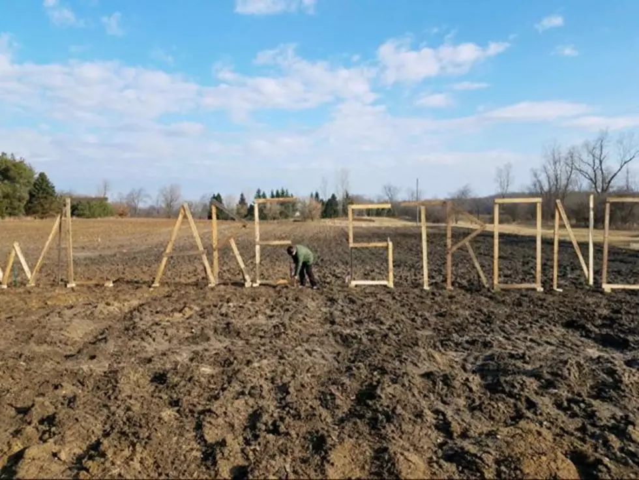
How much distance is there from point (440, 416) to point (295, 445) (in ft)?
5.53

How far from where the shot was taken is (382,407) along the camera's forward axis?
17.7 feet

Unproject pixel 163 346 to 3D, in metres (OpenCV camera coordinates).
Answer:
(-2.49, 1.71, 7.96)

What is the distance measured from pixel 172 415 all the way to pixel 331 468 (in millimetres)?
1943

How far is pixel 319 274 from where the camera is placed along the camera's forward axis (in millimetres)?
16000

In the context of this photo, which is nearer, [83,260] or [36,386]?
[36,386]

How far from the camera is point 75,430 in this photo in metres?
4.84

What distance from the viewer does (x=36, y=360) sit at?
7055 mm

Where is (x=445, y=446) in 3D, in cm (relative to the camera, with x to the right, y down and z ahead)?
(118, 193, 464)

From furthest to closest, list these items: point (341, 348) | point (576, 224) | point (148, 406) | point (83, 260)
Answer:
point (576, 224) → point (83, 260) → point (341, 348) → point (148, 406)

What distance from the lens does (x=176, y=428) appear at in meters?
4.92

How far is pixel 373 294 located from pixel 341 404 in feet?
22.7

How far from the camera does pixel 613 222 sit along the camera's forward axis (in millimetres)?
56562

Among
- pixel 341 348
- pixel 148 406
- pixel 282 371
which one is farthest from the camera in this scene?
pixel 341 348

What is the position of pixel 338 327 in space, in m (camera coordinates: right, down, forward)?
(0.36, 1.62, 9.23)

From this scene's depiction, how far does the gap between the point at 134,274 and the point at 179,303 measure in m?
6.23

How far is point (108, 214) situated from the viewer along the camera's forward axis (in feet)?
246

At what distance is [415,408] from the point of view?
5438 millimetres

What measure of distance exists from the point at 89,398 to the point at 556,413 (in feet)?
17.0

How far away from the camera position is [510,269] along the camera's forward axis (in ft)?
58.2

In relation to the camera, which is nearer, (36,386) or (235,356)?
(36,386)

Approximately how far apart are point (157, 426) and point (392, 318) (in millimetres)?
5817

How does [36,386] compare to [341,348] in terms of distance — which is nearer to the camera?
[36,386]
